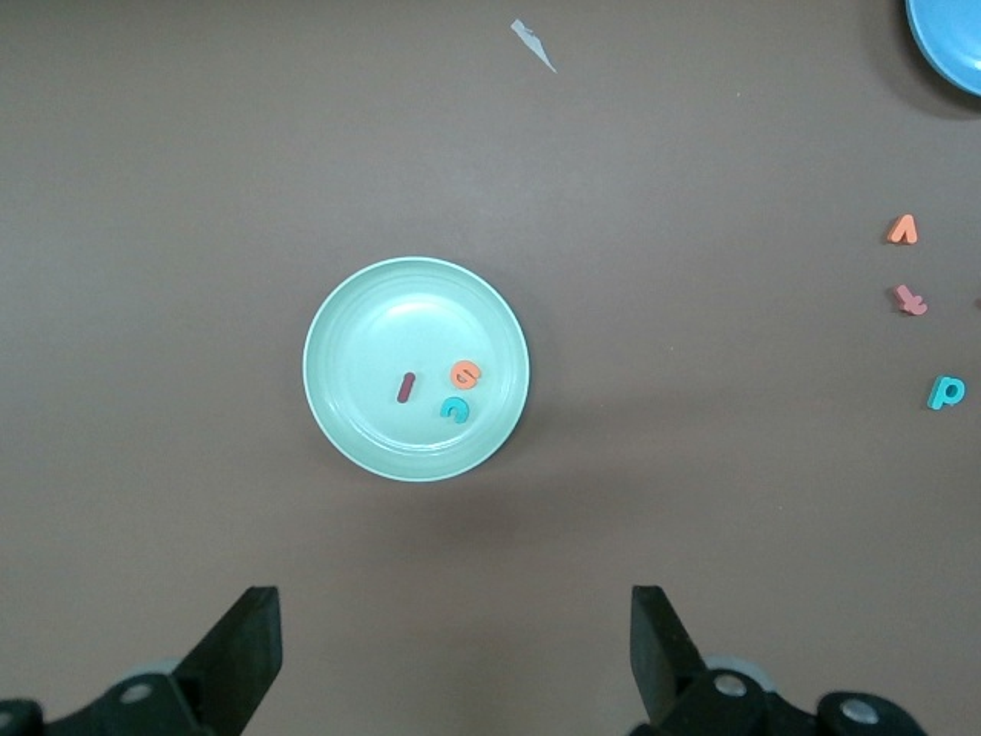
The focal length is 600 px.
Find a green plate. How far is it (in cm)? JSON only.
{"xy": [410, 315], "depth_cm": 52.9}
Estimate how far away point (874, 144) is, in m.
0.51
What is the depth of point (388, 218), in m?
0.52
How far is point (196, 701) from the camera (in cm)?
11.1
